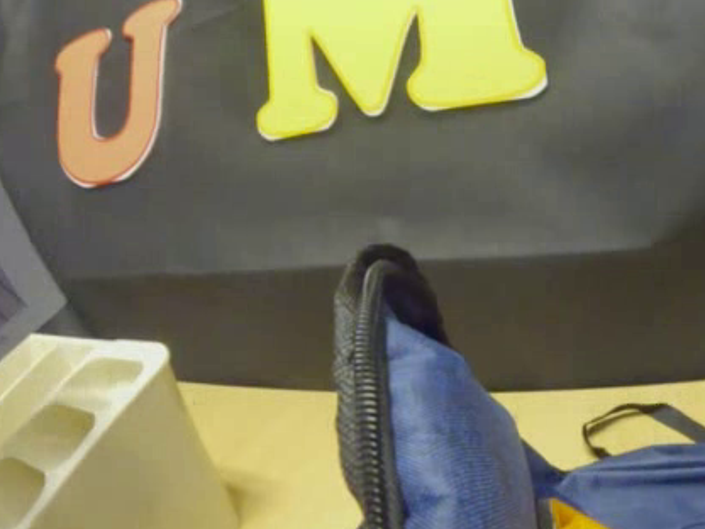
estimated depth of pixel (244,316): 72.1 centimeters.
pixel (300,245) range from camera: 65.6 centimeters.
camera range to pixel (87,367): 42.0 centimeters.
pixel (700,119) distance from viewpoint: 41.0 centimeters.
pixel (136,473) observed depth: 34.6 centimeters.
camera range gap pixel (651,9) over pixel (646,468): 15.2 centimeters.
